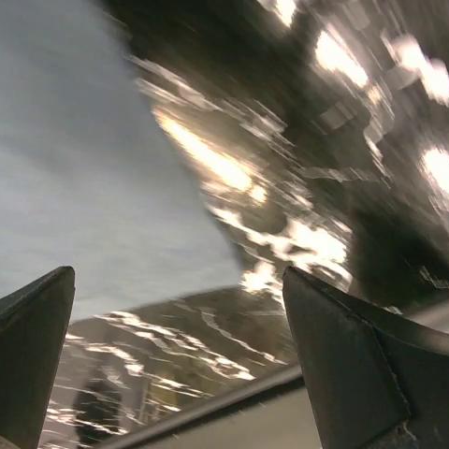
Question: is the grey-blue cloth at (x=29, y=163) more right than the gripper fingers
Write 1 for yes and 0 for no.
Answer: 0

Question: Please estimate how far the grey-blue cloth lies ahead of the gripper tips along its pointing axis. (in inches)
Answer: Something like 2.4 in.

